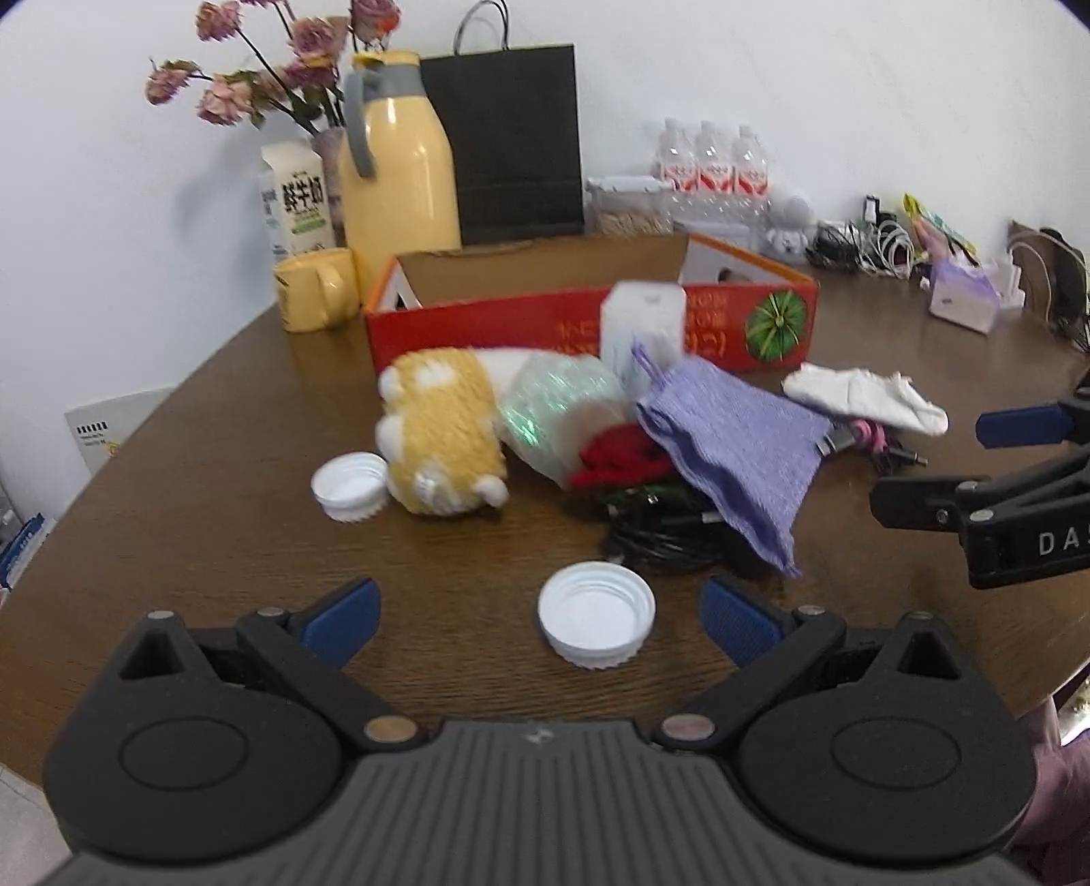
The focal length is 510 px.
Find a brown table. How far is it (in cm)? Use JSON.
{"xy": [225, 408], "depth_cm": 37.0}
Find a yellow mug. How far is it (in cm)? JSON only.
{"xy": [316, 287], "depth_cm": 48.4}
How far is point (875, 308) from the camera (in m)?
0.52
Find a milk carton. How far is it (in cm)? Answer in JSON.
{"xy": [296, 198], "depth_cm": 54.1}
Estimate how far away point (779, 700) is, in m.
0.07
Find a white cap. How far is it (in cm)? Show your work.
Pixel: (596, 613)
Edges: (537, 615), (655, 615)
Size in the image = 655 − 537 = 118 px
Actual size ≈ 4.2 cm
Depth = focal length × actual size / size in the image = 510 × 4.2 / 118 = 18.2 cm
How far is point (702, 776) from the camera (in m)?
0.05
